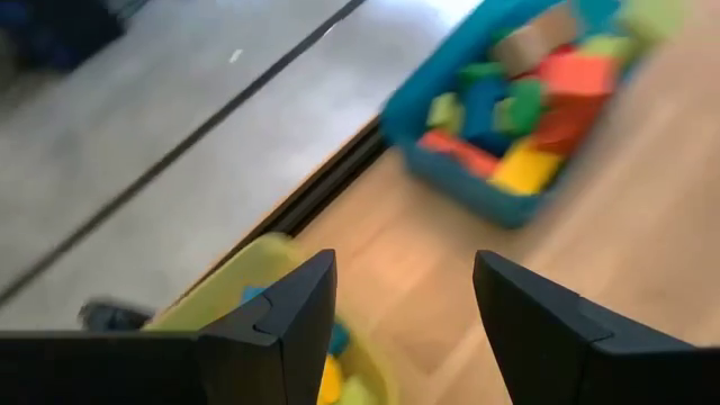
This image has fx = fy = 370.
Prompt: Which side of the image centre is crowded by the green block @ x=525, y=110, right or left?
Response: right

Prompt: If this photo were mirrored side-to-side, on which side of centre would the green block @ x=525, y=110 be: left or right?
Response: left

Prompt: In photo terms, if a rope tied to the teal bin @ x=506, y=208 is pulled leftwards, does the teal bin @ x=506, y=208 move away from the centre or toward the centre?
Response: toward the centre

